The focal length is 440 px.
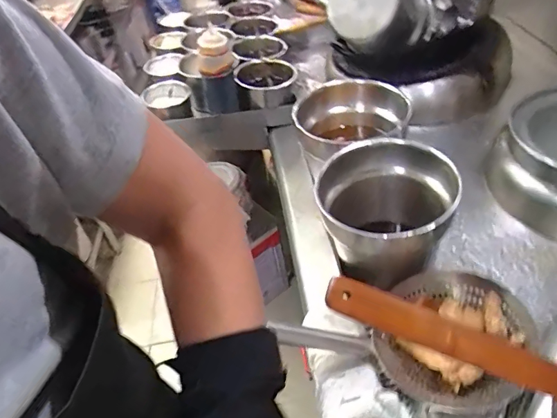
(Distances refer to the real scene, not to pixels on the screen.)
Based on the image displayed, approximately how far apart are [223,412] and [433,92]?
44.28 inches

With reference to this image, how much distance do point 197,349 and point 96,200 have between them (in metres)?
0.116

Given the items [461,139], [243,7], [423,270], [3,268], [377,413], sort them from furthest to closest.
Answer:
[243,7] > [461,139] > [423,270] > [377,413] > [3,268]

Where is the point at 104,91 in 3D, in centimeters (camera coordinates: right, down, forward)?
(-10.3, -7.0, 27.1)

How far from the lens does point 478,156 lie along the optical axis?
0.989m

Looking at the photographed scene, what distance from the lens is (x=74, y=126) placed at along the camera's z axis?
0.834 feet

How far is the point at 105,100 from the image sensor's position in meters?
0.271

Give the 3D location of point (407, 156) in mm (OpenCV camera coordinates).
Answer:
(232, -94, 775)

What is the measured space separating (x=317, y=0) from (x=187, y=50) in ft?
1.655

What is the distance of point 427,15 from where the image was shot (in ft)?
3.806

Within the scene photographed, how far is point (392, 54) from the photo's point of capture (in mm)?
1043

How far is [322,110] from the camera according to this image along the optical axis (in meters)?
0.958

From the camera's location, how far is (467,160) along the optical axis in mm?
1018

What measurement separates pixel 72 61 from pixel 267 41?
113.0cm

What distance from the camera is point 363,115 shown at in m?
0.974

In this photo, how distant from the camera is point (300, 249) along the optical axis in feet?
3.269

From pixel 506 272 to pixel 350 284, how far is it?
1.676 ft

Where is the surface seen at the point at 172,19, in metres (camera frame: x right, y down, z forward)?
(-0.341, -0.616, 1.464)

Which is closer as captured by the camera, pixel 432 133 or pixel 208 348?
pixel 208 348

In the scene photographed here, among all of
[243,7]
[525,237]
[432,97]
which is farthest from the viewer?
[243,7]

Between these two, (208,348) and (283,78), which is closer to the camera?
(208,348)

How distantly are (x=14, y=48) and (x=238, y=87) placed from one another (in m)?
0.945

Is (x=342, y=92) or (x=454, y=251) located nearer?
(x=454, y=251)
